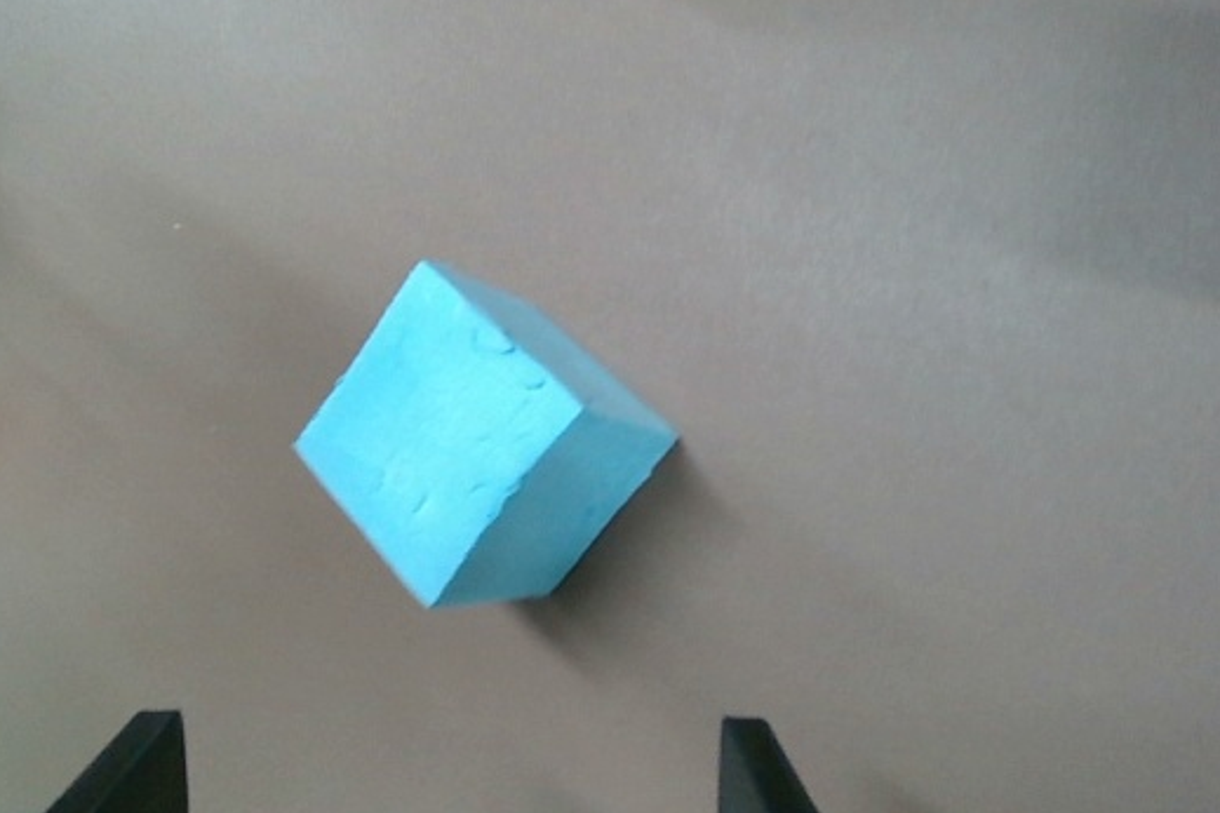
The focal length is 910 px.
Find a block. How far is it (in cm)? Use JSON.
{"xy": [476, 442], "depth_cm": 21.4}
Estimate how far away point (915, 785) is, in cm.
21.0
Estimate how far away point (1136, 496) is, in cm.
19.5
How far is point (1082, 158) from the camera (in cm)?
20.7
